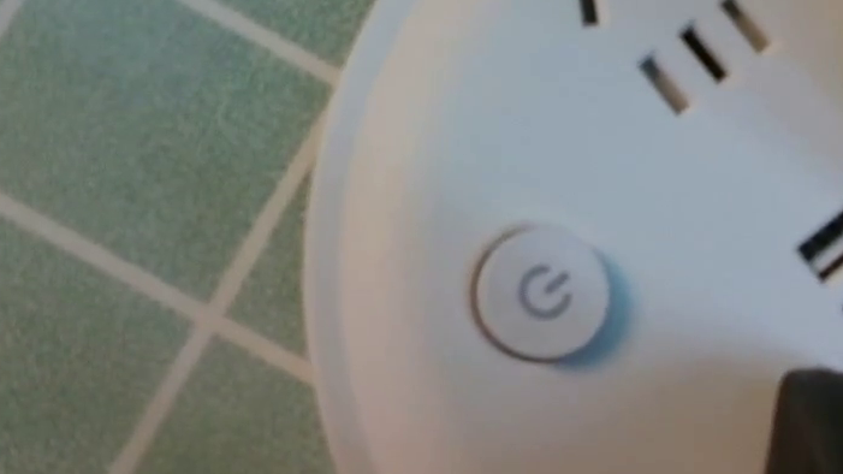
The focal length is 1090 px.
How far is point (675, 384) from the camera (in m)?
0.118
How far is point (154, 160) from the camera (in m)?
0.149
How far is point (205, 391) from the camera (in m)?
0.145
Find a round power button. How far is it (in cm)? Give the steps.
Location: (545, 294)
Edges: (484, 256), (598, 333)
Size in pixels = √((598 − 484)² + (333 − 256)²) = 138 px
Real size ≈ 1.5 cm
Depth = focal length × real size ÷ size in pixels = 1090 × 1.5 ÷ 138 = 11.8 cm
